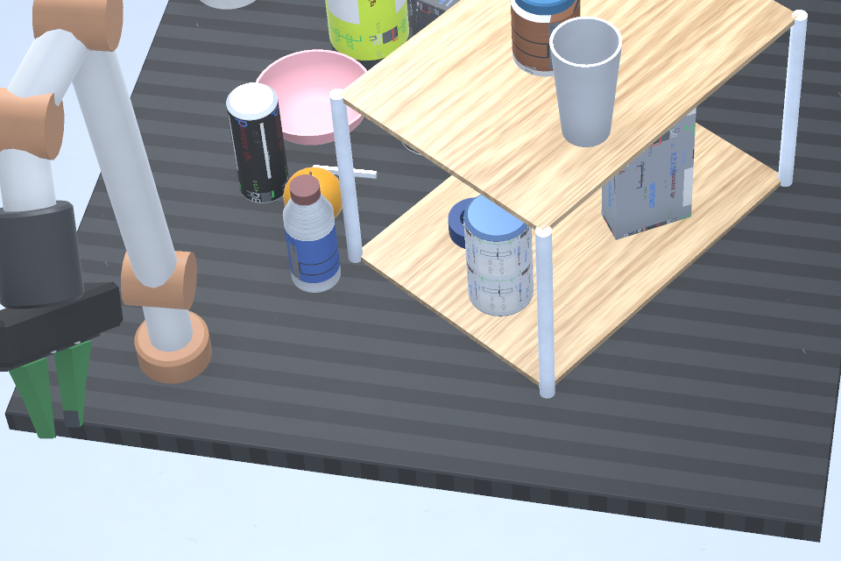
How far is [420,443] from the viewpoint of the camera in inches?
92.46

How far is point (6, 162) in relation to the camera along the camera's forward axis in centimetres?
198.2

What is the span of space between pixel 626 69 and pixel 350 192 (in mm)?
306

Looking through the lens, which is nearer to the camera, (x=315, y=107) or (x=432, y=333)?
(x=432, y=333)

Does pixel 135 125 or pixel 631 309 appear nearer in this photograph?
pixel 135 125

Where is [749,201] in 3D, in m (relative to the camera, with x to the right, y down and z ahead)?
(0.342, -0.082, 2.519)

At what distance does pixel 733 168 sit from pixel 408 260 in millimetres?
360

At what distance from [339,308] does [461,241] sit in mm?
144

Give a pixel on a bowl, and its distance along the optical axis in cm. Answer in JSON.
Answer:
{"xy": [310, 93], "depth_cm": 265.8}

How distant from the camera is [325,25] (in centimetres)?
273.5

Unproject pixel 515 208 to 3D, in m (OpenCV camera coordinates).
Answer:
(0.087, -0.066, 2.219)

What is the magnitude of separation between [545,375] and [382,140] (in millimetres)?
395

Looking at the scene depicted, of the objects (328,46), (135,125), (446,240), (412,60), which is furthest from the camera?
(328,46)

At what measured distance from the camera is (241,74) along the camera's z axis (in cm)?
269.2

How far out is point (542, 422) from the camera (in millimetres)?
2357

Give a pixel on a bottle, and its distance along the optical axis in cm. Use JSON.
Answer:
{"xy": [311, 237], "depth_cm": 241.5}

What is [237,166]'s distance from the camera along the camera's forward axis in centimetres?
253.6

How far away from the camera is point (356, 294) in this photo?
8.122 feet

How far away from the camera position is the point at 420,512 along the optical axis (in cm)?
344.3
